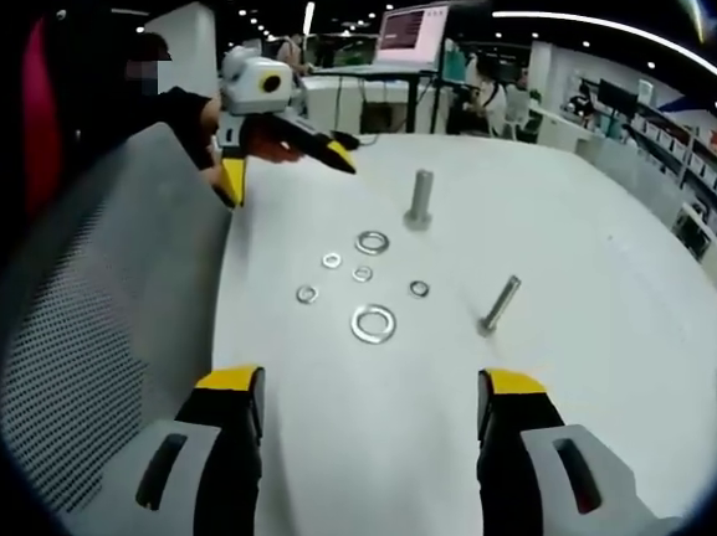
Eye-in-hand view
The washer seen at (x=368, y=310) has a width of 3.5 cm.
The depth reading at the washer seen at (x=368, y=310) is 21.5 cm.
